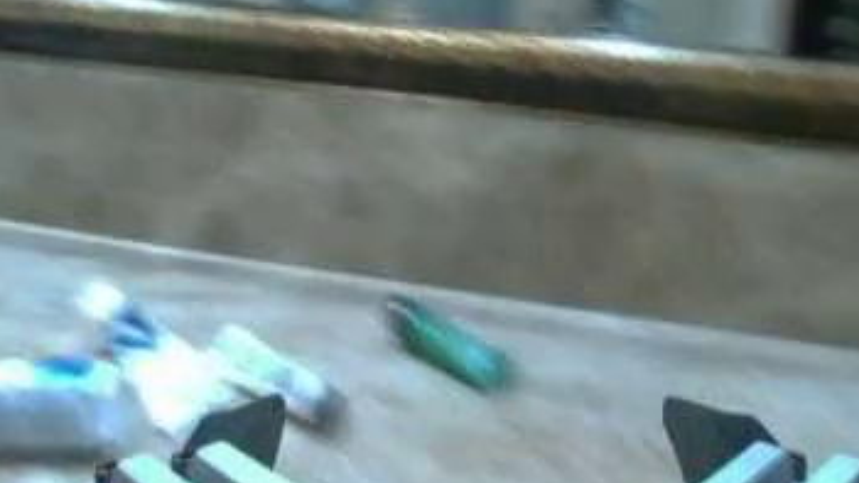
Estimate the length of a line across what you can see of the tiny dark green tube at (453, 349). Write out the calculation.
True size: about 10.8 cm
Edges: (383, 310), (510, 381)
Size in the image = sqrt((510 - 383)^2 + (381 - 310)^2) = 145 px
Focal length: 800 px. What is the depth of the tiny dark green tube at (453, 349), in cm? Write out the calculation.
Depth = focal length * true size / size in the image = 800 * 10.8 / 145 = 59.6 cm
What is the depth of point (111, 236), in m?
0.772
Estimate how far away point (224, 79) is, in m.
0.738
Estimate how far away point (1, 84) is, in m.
0.784
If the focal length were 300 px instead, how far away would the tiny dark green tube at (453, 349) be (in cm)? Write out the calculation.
Depth = focal length * true size / size in the image = 300 * 10.8 / 145 = 22.3 cm
